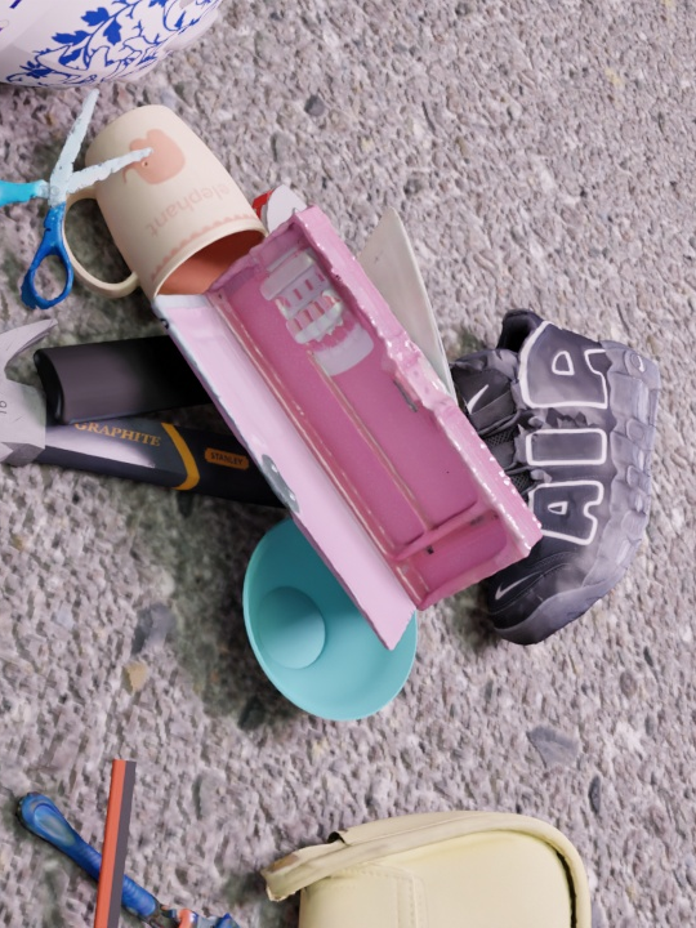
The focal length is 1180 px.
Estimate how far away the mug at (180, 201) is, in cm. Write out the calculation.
Edge pixels: (74, 200), (248, 200)
True size parallel to the image plane ~ 10.5 cm
Apparent size = 248 - 74 = 174 px
Distance = focal length * true size / apparent size = 1180 * 10.5 / 174 = 71.2 cm
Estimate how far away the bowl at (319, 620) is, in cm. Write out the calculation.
Edge pixels: (247, 565), (403, 688)
True size parallel to the image plane ~ 11.7 cm
Apparent size = sqrt((403 - 247)**2 + (688 - 565)**2) = 199 px
Distance = focal length * true size / apparent size = 1180 * 11.7 / 199 = 69.4 cm
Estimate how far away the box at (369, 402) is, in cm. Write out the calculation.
Edge pixels: (237, 261), (464, 590)
True size parallel to the image plane ~ 22.1 cm
Apparent size = sqrt((464 - 237)**2 + (590 - 261)**2) = 400 px
Distance = focal length * true size / apparent size = 1180 * 22.1 / 400 = 65.2 cm
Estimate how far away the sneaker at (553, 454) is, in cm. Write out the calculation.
Edge pixels: (513, 309), (555, 632)
True size parallel to the image plane ~ 22.1 cm
Apparent size = sqrt((555 - 513)**2 + (632 - 309)**2) = 326 px
Distance = focal length * true size / apparent size = 1180 * 22.1 / 326 = 80.0 cm
